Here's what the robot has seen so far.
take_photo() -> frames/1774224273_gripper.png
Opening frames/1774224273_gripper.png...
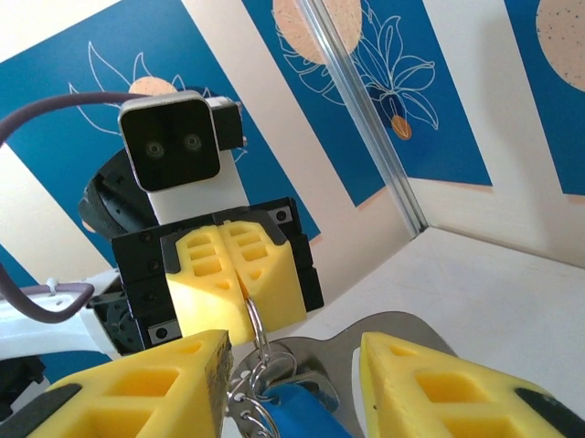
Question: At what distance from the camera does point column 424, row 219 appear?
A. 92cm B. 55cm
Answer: A.

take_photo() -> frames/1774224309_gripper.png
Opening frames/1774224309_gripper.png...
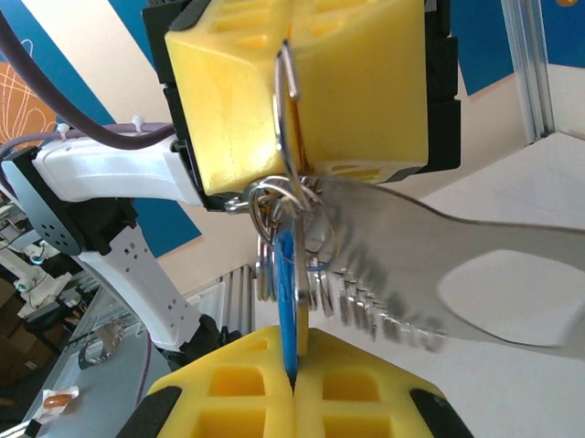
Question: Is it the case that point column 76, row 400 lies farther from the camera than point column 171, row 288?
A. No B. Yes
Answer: B.

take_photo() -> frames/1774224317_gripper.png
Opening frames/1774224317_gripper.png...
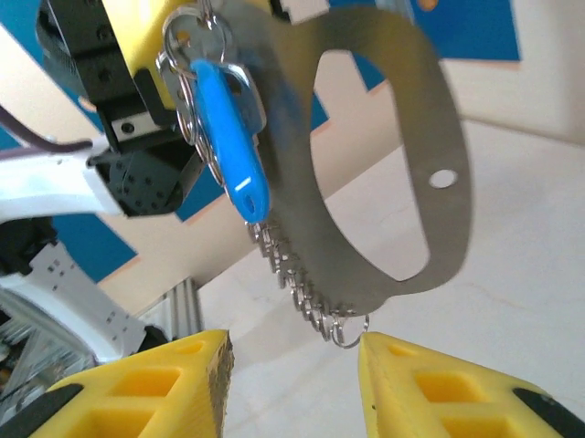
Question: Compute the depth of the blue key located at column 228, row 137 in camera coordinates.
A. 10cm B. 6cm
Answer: A.

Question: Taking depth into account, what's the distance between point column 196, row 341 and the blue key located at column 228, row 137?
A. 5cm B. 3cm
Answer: A.

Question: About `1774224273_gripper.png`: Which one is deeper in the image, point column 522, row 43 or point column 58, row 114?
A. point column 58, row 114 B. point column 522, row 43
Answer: A.

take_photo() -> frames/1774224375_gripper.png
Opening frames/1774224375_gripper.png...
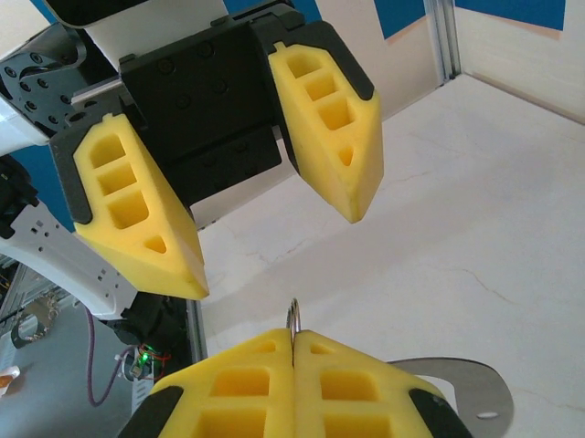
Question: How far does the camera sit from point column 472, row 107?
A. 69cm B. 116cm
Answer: A.

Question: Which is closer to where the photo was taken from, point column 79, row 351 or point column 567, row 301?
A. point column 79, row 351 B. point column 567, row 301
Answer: B.

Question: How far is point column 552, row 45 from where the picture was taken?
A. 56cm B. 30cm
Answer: A.

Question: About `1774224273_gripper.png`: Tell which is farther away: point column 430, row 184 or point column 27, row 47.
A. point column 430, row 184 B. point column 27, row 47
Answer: A.

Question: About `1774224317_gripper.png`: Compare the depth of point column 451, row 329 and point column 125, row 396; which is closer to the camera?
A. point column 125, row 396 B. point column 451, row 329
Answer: A.

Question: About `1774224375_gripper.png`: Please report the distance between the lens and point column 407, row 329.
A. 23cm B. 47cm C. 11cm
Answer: B.

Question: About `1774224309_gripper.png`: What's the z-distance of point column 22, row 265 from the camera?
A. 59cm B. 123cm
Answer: B.

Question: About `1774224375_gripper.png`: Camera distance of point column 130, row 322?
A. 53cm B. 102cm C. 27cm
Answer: A.

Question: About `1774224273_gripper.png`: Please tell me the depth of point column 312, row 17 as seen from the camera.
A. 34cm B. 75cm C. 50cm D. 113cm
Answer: B.

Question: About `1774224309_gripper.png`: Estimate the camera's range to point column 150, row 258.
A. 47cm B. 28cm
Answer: A.

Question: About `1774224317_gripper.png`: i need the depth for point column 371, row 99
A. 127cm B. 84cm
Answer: B.

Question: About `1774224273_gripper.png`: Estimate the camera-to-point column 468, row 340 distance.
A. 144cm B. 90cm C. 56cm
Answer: C.

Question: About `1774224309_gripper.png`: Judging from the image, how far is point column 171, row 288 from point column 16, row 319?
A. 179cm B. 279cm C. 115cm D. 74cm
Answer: B.

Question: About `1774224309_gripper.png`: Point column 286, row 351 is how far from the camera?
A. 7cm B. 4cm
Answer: A.

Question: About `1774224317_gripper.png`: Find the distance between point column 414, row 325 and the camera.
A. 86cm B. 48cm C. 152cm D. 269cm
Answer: B.

